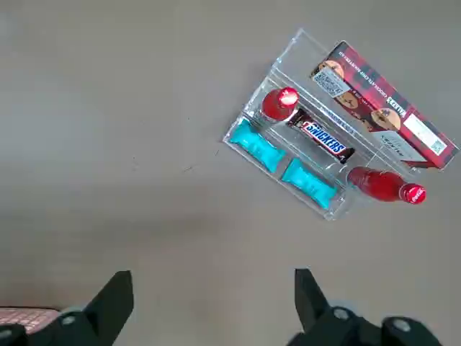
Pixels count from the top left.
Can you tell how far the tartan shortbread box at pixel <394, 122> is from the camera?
About 39.9 cm.

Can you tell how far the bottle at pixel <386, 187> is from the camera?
About 43.6 cm.

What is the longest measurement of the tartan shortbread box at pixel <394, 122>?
About 23.3 cm.

